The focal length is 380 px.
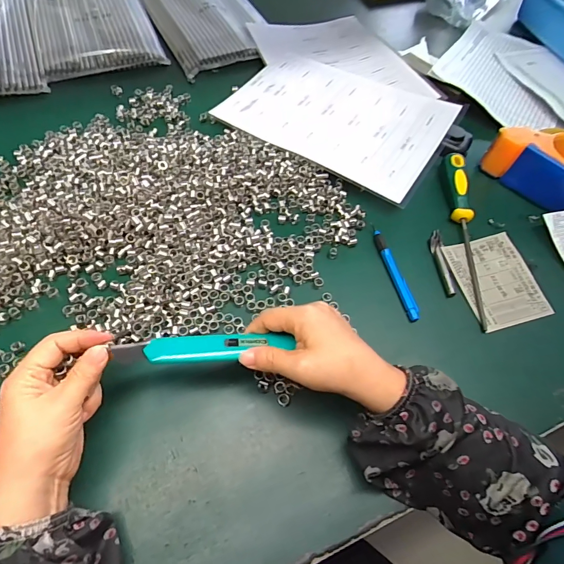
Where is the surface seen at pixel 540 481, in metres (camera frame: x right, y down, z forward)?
(0.185, 0.143, 0.272)

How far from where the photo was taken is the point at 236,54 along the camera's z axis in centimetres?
62.3

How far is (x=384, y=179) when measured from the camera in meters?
0.487

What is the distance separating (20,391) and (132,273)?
16.9 cm

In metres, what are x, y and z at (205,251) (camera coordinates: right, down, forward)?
(-0.086, -0.034, 0.422)

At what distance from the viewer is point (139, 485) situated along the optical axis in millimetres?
314

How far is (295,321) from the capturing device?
0.296 meters

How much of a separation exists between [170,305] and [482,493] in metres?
0.313

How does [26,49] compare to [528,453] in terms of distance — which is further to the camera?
[26,49]

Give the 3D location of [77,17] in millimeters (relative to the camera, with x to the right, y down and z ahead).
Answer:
(-345, -446, 640)

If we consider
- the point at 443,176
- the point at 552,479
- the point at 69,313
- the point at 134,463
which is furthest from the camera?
the point at 443,176

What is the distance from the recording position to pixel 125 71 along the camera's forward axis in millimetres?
596

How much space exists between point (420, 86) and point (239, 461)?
579 mm

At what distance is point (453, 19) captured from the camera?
76.4cm

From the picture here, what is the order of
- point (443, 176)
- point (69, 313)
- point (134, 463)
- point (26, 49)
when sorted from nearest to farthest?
point (134, 463) < point (69, 313) < point (443, 176) < point (26, 49)

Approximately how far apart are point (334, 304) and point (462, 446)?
0.576ft

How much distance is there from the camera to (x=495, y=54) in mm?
722

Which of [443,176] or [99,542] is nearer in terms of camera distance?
[99,542]

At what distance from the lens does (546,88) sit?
654 millimetres

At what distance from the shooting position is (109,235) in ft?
1.373

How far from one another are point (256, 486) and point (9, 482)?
17.6 cm

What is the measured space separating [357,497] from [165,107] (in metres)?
0.547

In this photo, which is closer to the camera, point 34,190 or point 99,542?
point 99,542
